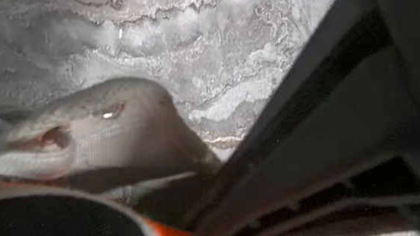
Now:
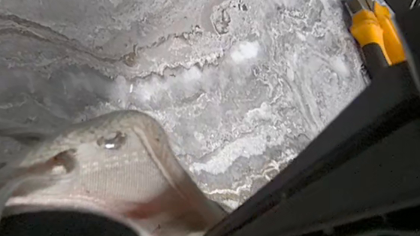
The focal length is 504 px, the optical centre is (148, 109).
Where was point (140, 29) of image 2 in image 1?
out of view
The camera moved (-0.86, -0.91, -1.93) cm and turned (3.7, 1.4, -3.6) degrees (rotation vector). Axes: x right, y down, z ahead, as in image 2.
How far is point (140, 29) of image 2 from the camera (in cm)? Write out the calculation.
Same point in image 1: out of view, so can't triangulate
Depth ≈ 28.0 cm
